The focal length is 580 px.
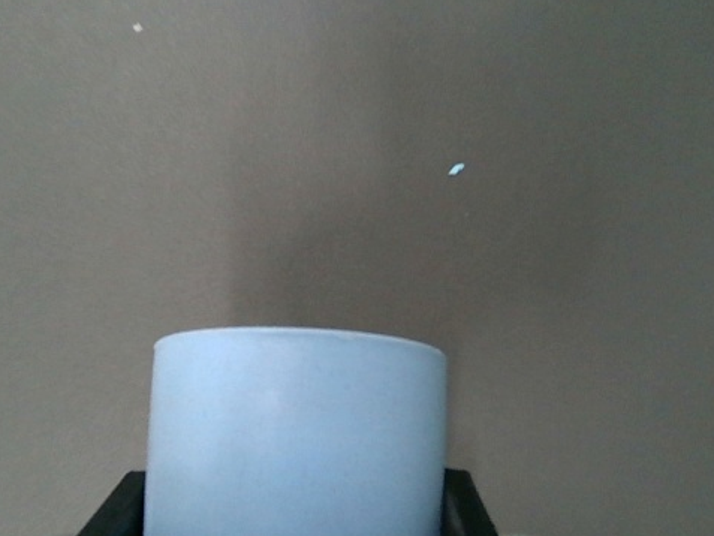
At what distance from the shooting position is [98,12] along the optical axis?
25.5 cm

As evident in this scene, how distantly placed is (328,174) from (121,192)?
9.1 cm

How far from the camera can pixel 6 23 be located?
0.819ft

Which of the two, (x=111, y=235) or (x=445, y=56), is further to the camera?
(x=445, y=56)

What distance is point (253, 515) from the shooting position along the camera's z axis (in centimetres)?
10.4

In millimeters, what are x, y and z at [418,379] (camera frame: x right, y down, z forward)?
(13, 23, 122)

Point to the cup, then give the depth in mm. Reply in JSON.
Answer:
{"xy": [295, 490], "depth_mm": 105}

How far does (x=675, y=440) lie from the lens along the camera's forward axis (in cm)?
27.0

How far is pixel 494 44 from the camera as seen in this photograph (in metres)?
0.275

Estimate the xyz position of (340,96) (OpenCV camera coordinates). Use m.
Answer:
(-0.008, -0.077, 0.265)

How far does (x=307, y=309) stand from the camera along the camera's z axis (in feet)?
0.836

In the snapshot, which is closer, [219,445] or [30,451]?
[219,445]

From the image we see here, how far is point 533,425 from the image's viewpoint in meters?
0.263

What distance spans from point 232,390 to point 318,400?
0.017 m

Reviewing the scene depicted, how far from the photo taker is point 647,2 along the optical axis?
286 millimetres

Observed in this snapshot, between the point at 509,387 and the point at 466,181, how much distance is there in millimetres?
95

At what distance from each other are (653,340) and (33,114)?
29.7cm
